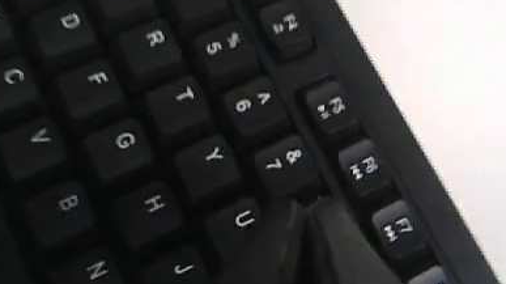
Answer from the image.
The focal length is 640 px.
gripper tip distance to the keyboard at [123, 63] ... 87mm
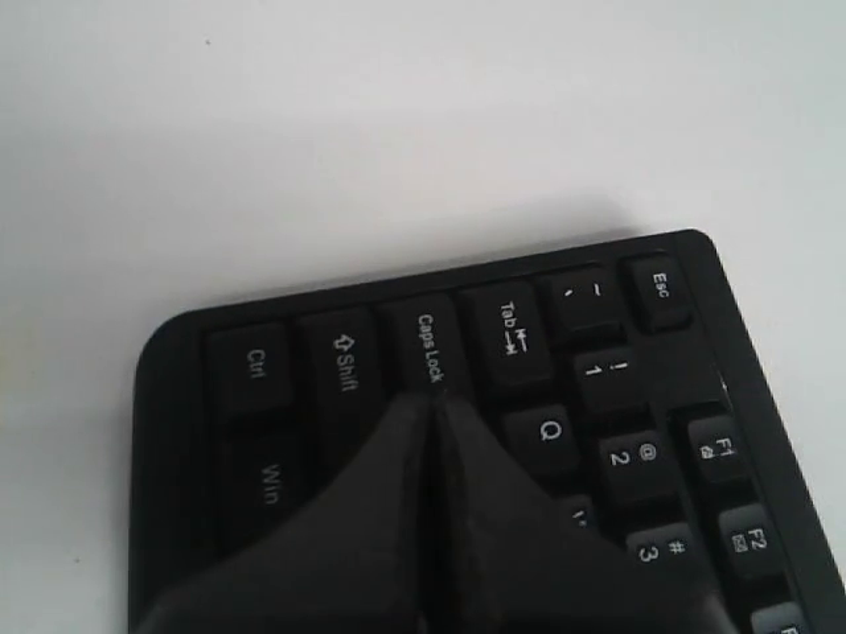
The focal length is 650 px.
gripper tip distance to the keyboard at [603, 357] ... 51mm
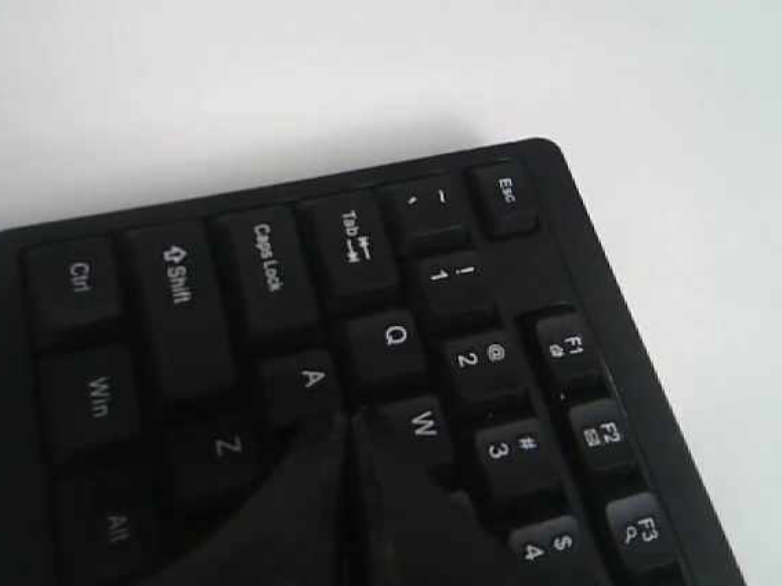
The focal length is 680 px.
gripper tip distance to the keyboard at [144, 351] ... 49mm
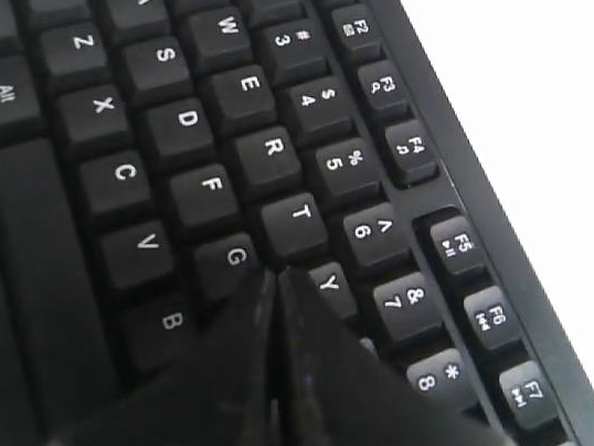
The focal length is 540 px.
gripper tip distance to the keyboard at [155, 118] ... 62mm
